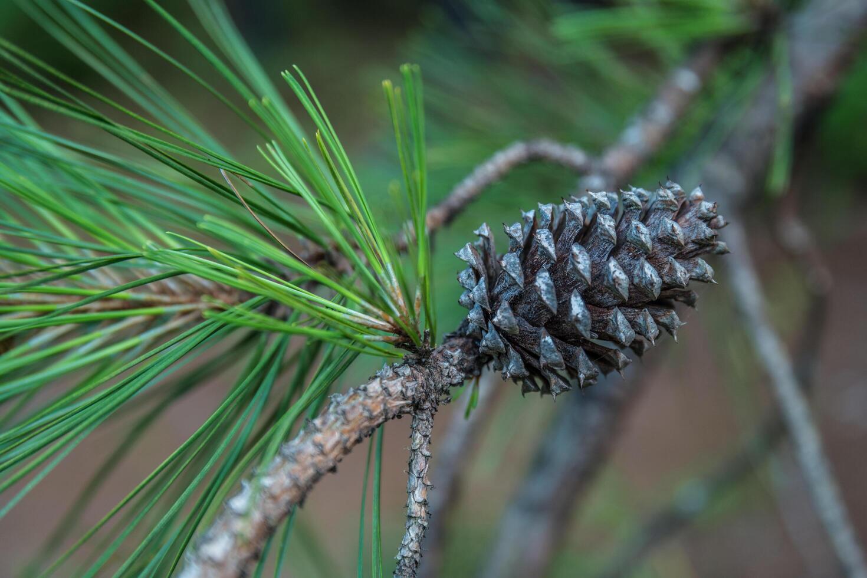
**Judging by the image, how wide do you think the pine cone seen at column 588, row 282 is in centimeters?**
About 4.7 cm

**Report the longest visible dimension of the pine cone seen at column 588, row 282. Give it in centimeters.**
About 7.2 cm

